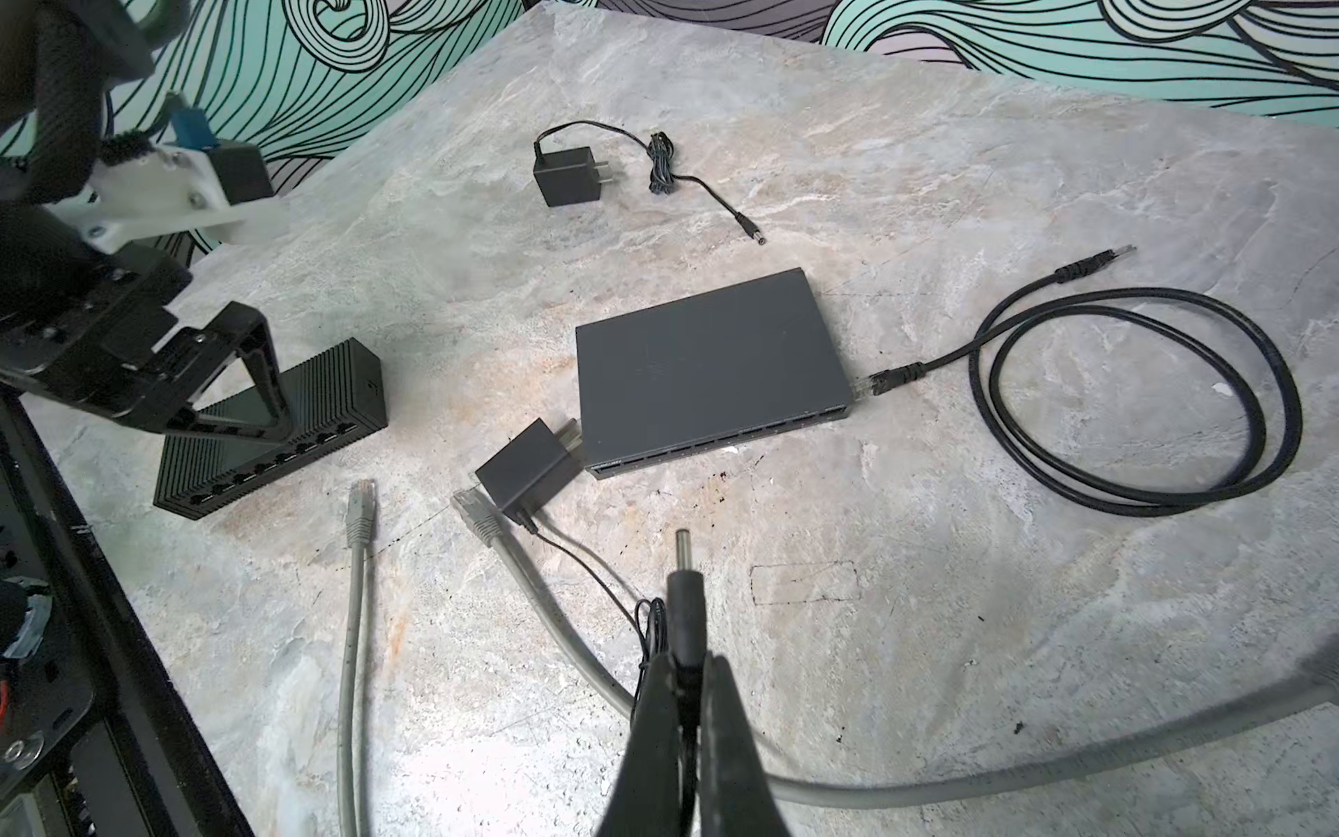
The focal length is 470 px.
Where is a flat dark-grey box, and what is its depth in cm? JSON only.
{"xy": [710, 363], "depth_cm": 29.6}
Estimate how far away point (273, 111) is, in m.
0.53
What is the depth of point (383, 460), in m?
0.33
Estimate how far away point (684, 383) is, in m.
0.29
